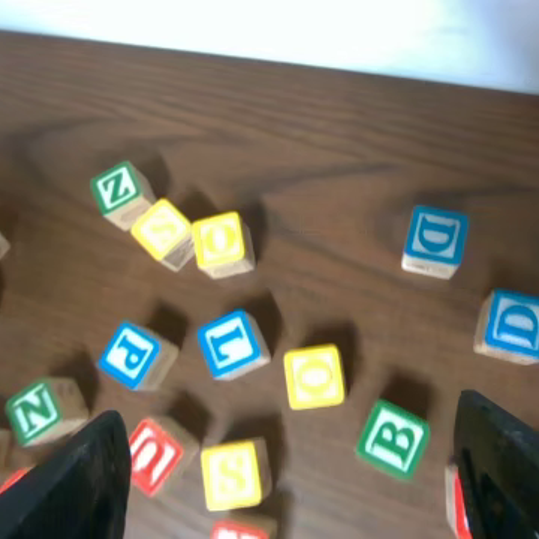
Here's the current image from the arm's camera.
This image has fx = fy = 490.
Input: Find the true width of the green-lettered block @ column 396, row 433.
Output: Approximately 0.030 metres.
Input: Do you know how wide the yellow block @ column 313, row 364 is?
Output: 0.031 metres, roughly.
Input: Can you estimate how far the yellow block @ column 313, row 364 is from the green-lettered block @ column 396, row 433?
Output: roughly 0.054 metres
